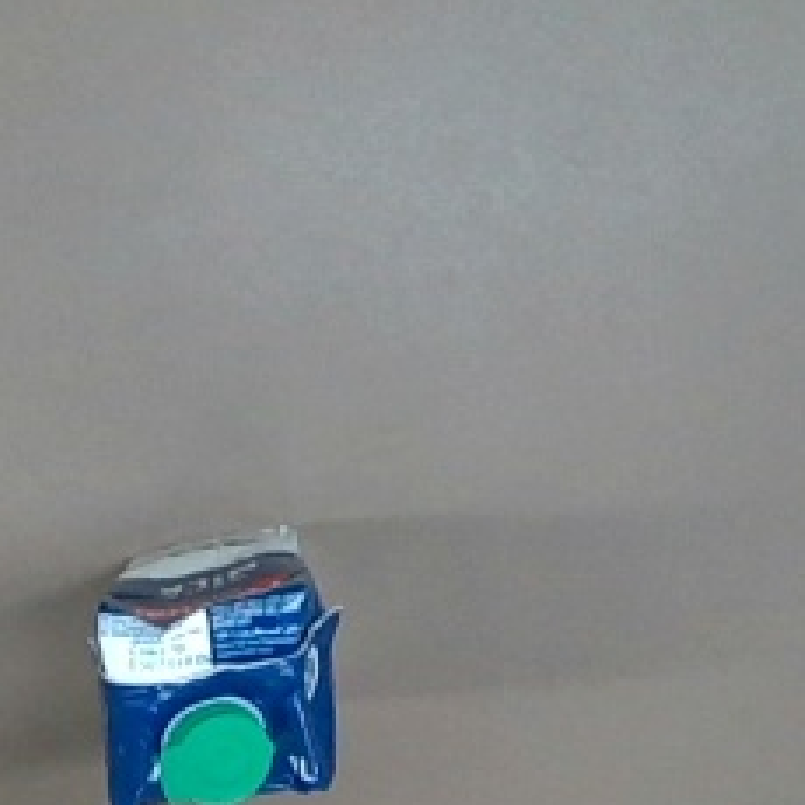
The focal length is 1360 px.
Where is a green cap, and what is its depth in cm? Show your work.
Pixel: (215, 764)
Opposite edges: (161, 746), (269, 756)
Size in the image = √((269 − 161)² + (756 − 746)²) = 108 px
Actual size ≈ 3.3 cm
Depth = focal length × actual size ÷ size in the image = 1360 × 3.3 ÷ 108 = 41.6 cm
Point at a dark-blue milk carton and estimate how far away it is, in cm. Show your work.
Pixel: (215, 631)
Opposite edges: (102, 682), (329, 660)
Size in the image = √((329 − 102)² + (682 − 660)²) = 228 px
Actual size ≈ 6.9 cm
Depth = focal length × actual size ÷ size in the image = 1360 × 6.9 ÷ 228 = 41.2 cm
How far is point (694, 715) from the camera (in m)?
0.616
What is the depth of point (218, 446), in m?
0.597
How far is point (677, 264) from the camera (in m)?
0.586
